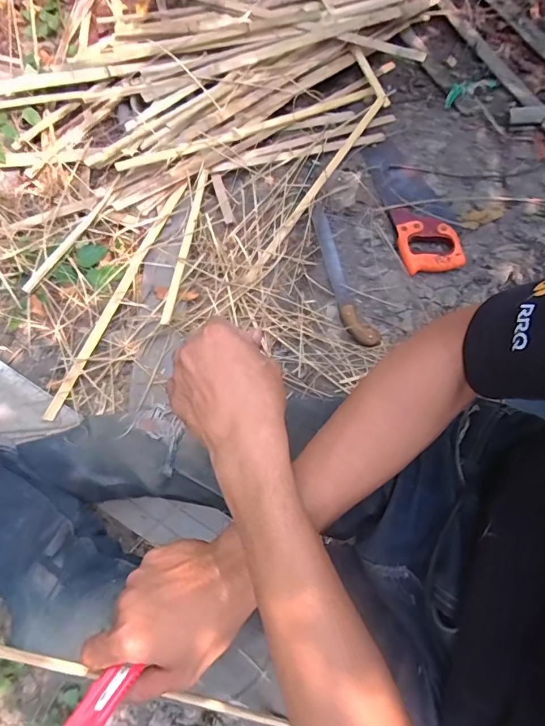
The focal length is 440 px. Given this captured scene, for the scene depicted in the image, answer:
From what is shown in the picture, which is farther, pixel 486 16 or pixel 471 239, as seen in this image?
pixel 486 16

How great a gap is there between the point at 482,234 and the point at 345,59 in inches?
19.16

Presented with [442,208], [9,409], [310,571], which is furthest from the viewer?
[442,208]

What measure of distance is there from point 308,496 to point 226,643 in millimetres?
123

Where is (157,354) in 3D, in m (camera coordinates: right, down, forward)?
(-0.222, -0.017, 0.851)

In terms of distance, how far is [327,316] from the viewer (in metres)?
0.859

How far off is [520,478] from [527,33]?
109.7cm

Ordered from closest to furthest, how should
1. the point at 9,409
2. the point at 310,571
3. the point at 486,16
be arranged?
1. the point at 310,571
2. the point at 9,409
3. the point at 486,16

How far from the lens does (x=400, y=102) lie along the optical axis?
0.960m

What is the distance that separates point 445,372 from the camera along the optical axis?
1.145 ft

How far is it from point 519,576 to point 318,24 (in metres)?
1.098

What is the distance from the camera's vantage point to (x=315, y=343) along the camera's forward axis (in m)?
0.847

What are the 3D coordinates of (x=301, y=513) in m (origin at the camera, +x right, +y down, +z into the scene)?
(0.018, 0.096, 0.279)

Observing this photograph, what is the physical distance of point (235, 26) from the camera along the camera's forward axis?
970 mm

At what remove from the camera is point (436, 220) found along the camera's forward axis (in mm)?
863

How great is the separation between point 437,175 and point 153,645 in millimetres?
942

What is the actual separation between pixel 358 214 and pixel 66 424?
2.295 ft

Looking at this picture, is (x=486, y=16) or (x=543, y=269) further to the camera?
(x=486, y=16)

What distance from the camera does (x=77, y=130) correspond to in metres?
0.952

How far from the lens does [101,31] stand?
1041 mm

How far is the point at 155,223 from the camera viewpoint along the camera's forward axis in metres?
0.893

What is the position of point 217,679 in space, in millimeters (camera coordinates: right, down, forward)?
(-54, 312, 435)
